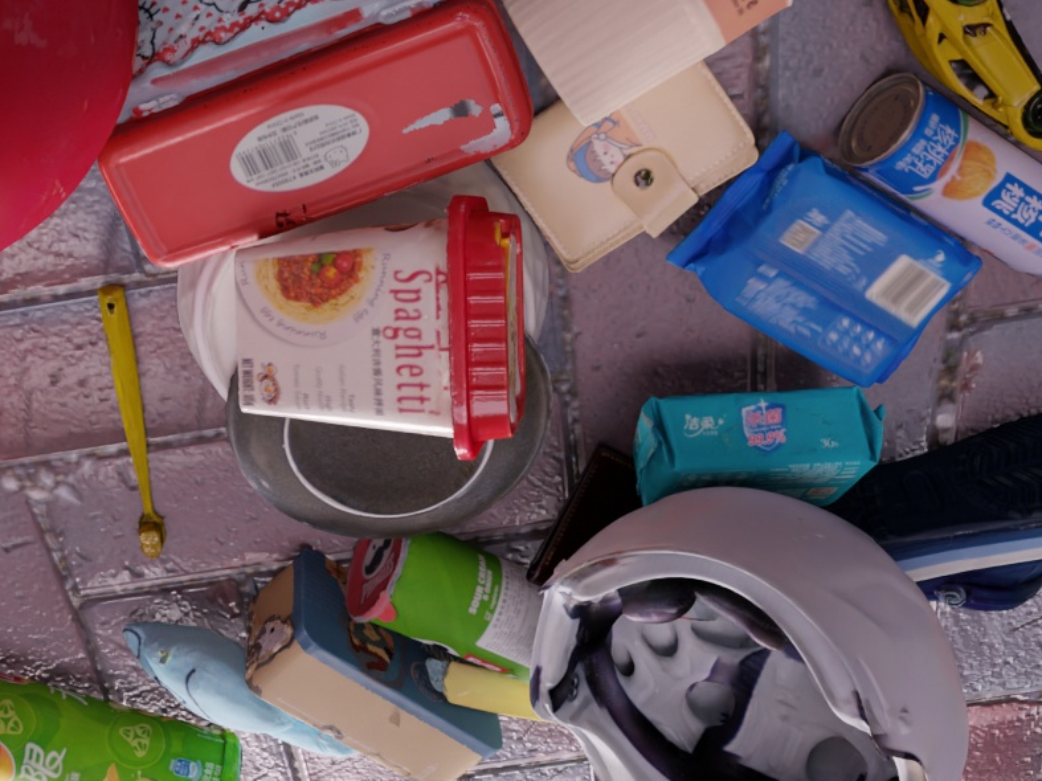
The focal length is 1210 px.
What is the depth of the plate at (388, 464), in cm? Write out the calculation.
Edge pixels: (231, 449), (549, 412)
True span across the view ≈ 17.3 cm
Apparent span = √((549 - 231)² + (449 - 412)²) = 320 px
Distance from the camera = focal length · true span / apparent span = 1210 · 17.3 / 320 = 65.4 cm
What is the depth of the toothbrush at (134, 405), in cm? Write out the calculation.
Edge pixels: (110, 284), (157, 558)
True span across the view ≈ 16.3 cm
Apparent span = √((157 - 110)² + (558 - 284)²) = 278 px
Distance from the camera = focal length · true span / apparent span = 1210 · 16.3 / 278 = 70.9 cm
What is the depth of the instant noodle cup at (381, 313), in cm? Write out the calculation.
Edge pixels: (236, 324), (525, 324)
True span across the view ≈ 13.5 cm
Apparent span = 525 - 236 = 289 px
Distance from the camera = focal length · true span / apparent span = 1210 · 13.5 / 289 = 56.5 cm
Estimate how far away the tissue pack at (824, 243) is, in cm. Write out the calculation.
Edge pixels: (719, 197), (926, 327)
True span across the view ≈ 13.1 cm
Apparent span = √((926 - 719)² + (327 - 197)²) = 244 px
Distance from the camera = focal length · true span / apparent span = 1210 · 13.1 / 244 = 65.0 cm
